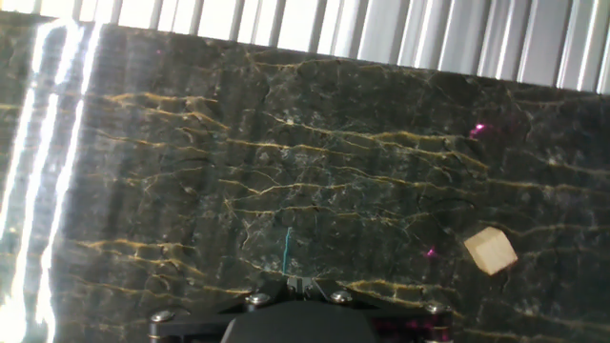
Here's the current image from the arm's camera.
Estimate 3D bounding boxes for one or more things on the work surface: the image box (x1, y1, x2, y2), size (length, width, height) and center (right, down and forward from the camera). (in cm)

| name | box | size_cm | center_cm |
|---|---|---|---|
| wooden cube | [464, 227, 518, 275] | [3.2, 3.1, 3.0] | [16.6, 7.1, 39.2] |

